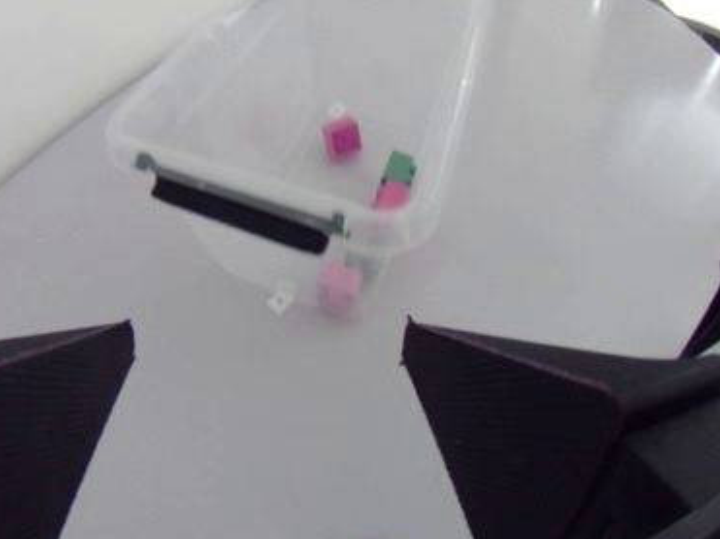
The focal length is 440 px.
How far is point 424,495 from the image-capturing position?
11.43 inches

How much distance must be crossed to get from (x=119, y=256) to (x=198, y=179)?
0.725 ft

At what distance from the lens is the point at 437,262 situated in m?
0.381

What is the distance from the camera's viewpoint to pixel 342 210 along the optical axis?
0.191 m

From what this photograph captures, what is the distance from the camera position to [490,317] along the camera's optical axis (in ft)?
1.177

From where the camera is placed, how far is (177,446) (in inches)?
11.58

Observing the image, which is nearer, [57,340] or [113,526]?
[57,340]

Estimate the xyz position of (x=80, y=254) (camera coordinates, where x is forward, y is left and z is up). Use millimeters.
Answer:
(365, 269, 9)

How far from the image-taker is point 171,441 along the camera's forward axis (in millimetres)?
296

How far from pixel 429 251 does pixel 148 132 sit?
251 millimetres

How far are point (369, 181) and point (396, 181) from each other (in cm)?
8.4

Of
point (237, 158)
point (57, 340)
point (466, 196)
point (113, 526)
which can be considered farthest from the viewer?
point (466, 196)

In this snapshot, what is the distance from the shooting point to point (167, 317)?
343mm

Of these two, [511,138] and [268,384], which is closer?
[268,384]

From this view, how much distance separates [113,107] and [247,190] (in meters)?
0.405

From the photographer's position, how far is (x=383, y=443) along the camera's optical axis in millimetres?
308

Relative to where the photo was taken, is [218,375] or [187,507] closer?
[187,507]

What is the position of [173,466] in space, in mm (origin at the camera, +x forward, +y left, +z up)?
(287, 131, -153)

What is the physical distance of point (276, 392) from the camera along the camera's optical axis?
12.67 inches

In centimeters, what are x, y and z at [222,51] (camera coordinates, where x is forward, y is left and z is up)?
(28.5, 9.8, 16.2)

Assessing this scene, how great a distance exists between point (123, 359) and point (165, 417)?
24.8cm

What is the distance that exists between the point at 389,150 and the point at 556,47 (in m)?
0.364

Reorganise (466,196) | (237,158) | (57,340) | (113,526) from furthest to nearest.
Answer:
1. (466,196)
2. (237,158)
3. (113,526)
4. (57,340)
